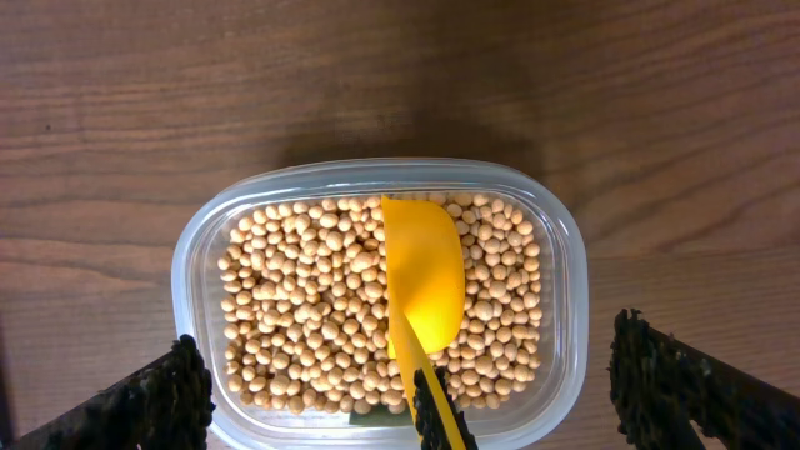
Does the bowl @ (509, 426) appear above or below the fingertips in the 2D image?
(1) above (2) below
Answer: 2
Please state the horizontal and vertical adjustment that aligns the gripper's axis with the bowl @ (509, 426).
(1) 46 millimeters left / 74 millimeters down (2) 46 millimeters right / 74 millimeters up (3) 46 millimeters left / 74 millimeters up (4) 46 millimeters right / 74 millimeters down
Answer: 4
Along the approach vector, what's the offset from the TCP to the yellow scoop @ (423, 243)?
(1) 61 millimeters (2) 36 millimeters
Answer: 1
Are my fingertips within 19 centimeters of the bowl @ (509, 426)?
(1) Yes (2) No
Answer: 1
